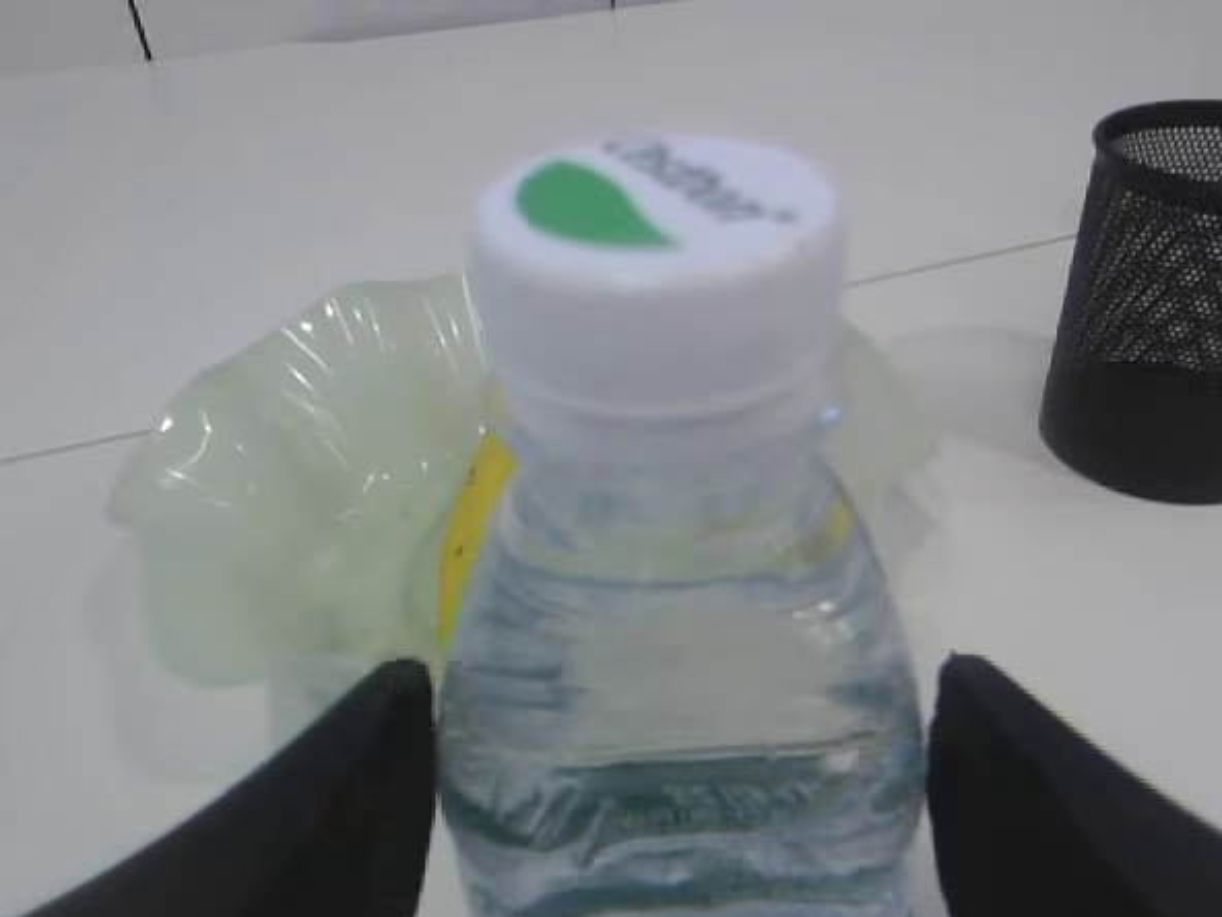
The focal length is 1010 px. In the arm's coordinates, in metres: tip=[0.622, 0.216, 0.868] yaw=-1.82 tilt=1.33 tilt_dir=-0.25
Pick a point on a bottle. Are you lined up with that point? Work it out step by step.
Bottle: pixel (663, 308)
Going straight down, the gripper lands at: (680, 729)
Gap right in the picture ≈ -0.002 m
Gap up in the picture ≈ -0.013 m, after correcting for the viewing angle (in raw pixels, the point is above the landing spot)
Picture right, in the arm's axes = (cos(yaw), sin(yaw)) = (cos(-1.82), sin(-1.82)) = (-0.247, -0.969)
Picture up, in the arm's axes = (-sin(yaw), cos(yaw)) = (0.969, -0.247)
Move = gap right × picture right + gap up × picture up = -0.002 × (-0.247, -0.969) + (-0.013) × (0.969, -0.247) = (-0.012, 0.005) m
Target = tip + move = (0.622, 0.216) + (-0.012, 0.005) = (0.610, 0.221) m
Distance to move = √((-0.012)² + 0.005²) = 0.013 m
Lined up (within 0.02 m)? 0.013 < 0.02, so yes
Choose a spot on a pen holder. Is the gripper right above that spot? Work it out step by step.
Pen holder: pixel (1208, 308)
Going straight down, the gripper lands at: (680, 729)
Gap right in the picture ≈ 0.153 m
Gap up in the picture ≈ 0.186 m
Picture right, in the arm's axes = (cos(yaw), sin(yaw)) = (cos(-1.82), sin(-1.82)) = (-0.247, -0.969)
Picture up, in the arm's axes = (-sin(yaw), cos(yaw)) = (0.969, -0.247)
Move = gap right × picture right + gap up × picture up = 0.153 × (-0.247, -0.969) + 0.186 × (0.969, -0.247) = (0.142, -0.194) m
Target = tip + move = (0.622, 0.216) + (0.142, -0.194) = (0.764, 0.022) m
Distance to move = √(0.142² + (-0.194)²) = 0.240 m
Lined up (within 0.02 m)? 0.240 ≥ 0.02, so no
